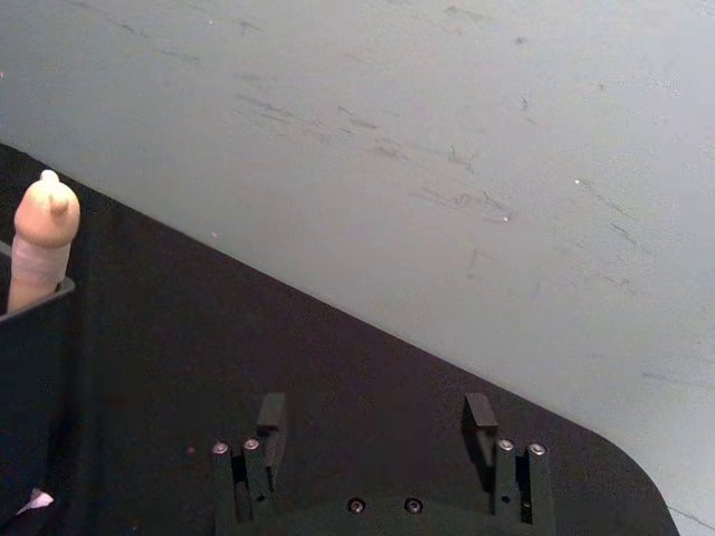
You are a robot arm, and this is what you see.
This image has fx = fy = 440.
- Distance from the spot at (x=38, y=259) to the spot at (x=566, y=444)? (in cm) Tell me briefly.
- About 42cm apart.
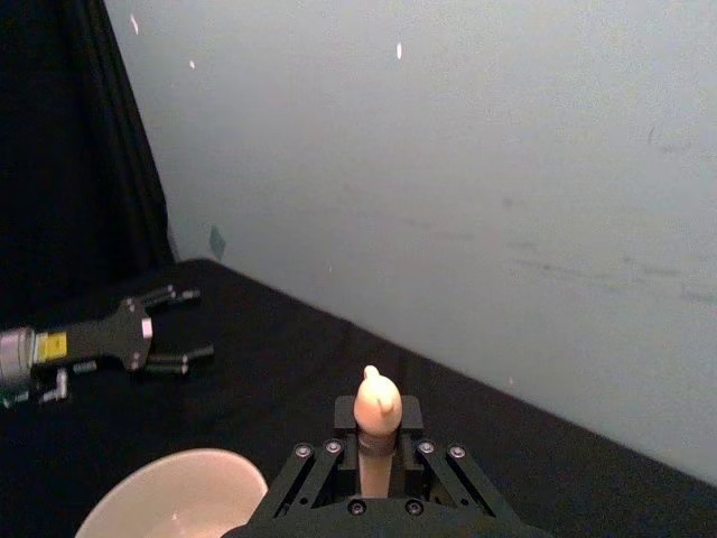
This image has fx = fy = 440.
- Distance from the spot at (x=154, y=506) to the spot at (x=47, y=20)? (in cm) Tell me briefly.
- About 90cm apart.
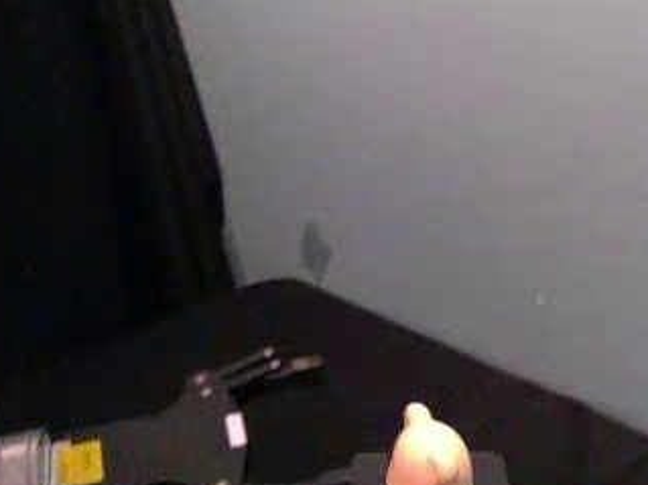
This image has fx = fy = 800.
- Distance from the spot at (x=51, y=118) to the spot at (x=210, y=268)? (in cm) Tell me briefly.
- About 27cm apart.
